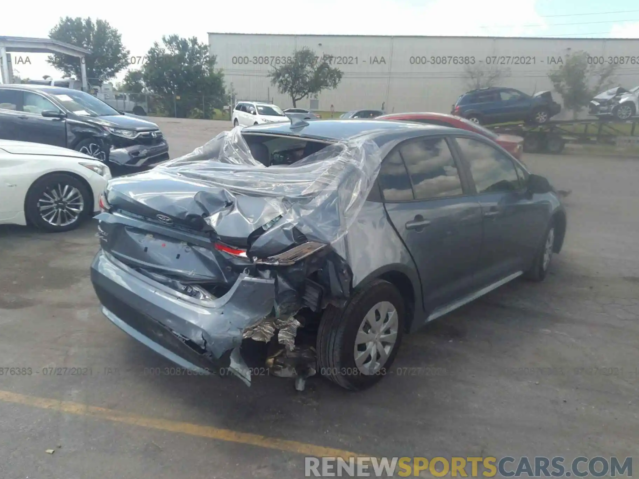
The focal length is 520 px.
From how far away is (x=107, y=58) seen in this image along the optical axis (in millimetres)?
54394

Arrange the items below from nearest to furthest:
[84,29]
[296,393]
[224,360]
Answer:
1. [224,360]
2. [296,393]
3. [84,29]

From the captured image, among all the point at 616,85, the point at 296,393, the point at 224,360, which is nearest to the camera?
the point at 224,360

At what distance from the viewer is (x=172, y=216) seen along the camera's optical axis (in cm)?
295

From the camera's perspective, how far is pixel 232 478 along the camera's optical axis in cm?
260

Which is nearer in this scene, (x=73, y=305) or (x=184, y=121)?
(x=73, y=305)

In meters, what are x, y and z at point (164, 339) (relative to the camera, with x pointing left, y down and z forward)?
(0.88, 0.57, 2.93)

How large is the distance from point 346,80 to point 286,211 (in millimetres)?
45522

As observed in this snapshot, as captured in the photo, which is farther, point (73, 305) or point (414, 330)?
point (73, 305)

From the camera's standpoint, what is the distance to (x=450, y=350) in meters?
4.00

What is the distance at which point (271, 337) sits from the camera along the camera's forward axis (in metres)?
2.95

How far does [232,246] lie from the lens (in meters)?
2.76

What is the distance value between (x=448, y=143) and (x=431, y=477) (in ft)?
8.01

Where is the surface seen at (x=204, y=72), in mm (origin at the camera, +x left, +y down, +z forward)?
(10120, -14721, 45800)

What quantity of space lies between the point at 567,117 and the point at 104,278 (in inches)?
928

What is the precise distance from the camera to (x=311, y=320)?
125 inches

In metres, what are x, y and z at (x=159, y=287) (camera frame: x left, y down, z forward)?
(0.94, 0.28, 3.04)

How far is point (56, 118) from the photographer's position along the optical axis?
958 centimetres

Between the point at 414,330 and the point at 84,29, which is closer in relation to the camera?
the point at 414,330

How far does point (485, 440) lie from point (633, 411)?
1.10m

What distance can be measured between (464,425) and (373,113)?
22.4m

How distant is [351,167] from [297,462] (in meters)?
1.73

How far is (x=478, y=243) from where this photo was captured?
407 cm
